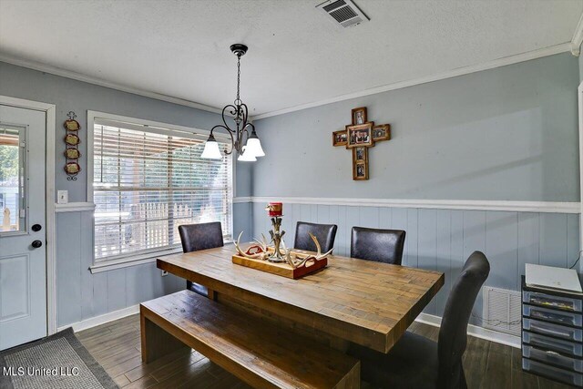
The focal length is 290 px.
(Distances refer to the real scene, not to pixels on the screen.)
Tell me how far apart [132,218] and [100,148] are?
782 mm

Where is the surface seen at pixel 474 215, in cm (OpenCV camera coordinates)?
(164, 19, 262)

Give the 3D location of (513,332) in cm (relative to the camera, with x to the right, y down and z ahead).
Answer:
(185, 115, 242)

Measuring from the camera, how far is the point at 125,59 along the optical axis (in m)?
2.44

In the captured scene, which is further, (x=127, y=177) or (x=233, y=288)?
(x=127, y=177)

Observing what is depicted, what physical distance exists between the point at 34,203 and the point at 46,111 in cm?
82

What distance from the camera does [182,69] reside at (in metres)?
2.66

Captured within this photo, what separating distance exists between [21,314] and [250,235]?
2.56m

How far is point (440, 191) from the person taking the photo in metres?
2.80

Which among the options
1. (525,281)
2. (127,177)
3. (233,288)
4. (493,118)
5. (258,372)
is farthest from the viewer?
(127,177)

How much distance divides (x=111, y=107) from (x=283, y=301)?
273cm

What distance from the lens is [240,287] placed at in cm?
171

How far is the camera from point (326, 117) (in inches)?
141

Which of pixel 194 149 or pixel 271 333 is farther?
pixel 194 149

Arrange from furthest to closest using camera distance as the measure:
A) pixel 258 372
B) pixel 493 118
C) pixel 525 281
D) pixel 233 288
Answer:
pixel 493 118, pixel 525 281, pixel 233 288, pixel 258 372

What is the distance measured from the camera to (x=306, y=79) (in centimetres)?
294

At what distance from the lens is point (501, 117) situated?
250 cm

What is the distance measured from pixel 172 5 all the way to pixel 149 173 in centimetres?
197

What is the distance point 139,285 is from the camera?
3.17 m

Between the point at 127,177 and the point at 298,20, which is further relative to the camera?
the point at 127,177

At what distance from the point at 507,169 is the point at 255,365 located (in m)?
2.49

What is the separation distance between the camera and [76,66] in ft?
8.39

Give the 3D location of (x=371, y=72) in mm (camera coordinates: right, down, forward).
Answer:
(755, -1157, 2756)
